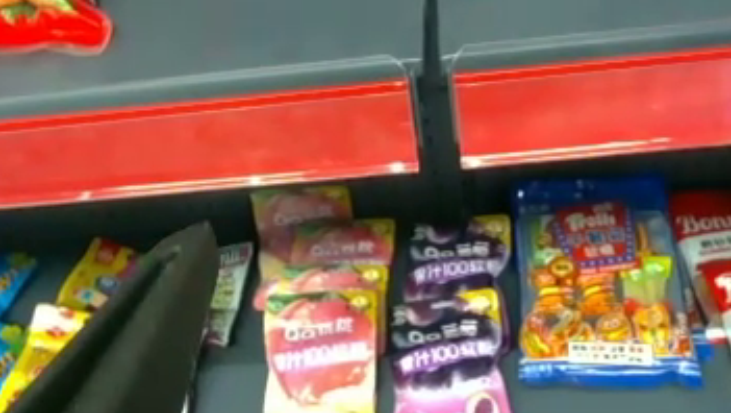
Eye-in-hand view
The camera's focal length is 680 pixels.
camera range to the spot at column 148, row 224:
32.4 inches.
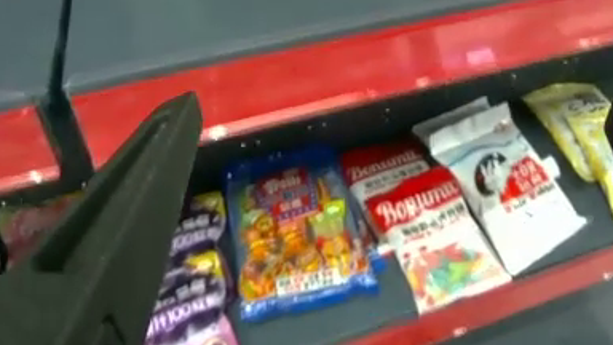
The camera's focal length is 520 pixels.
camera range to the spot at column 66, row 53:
12.3 inches.
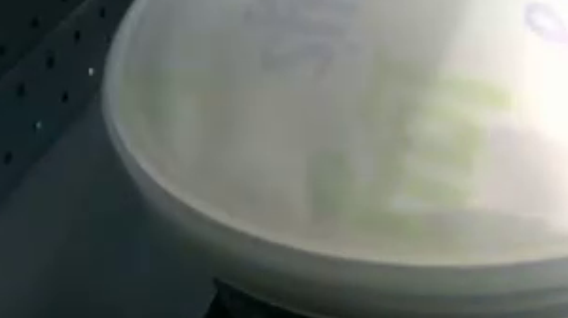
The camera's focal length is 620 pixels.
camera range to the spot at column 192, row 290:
11.2 inches.
